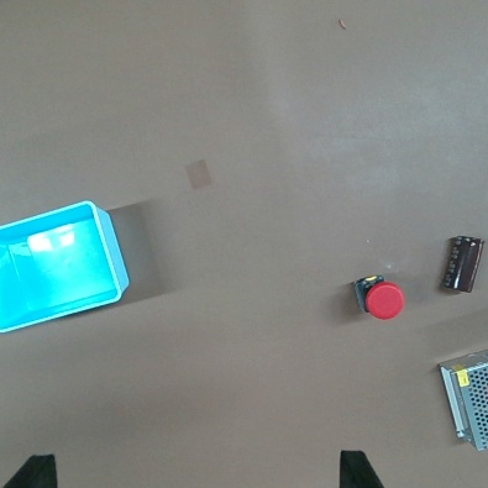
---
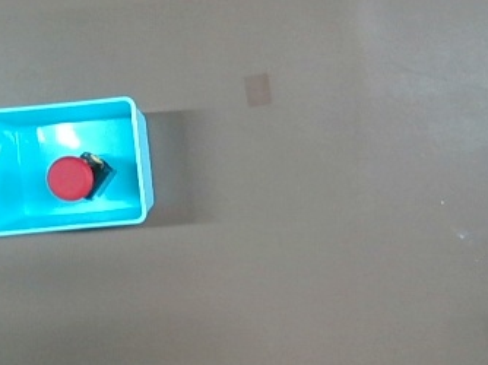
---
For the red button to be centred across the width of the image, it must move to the right.
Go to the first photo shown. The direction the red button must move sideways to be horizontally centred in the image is left.
